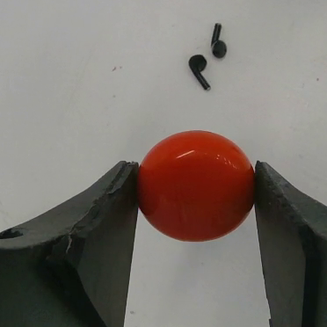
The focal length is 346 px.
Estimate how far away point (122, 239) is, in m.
0.116
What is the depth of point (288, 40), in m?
0.284
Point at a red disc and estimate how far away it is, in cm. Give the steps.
Location: (197, 185)
Opposite edges: (138, 186), (253, 186)
Size in the image = 253 − 138 = 115 px
Real size ≈ 4.7 cm
Depth = focal length × real size / size in the image = 346 × 4.7 / 115 = 14.1 cm
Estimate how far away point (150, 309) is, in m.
0.317
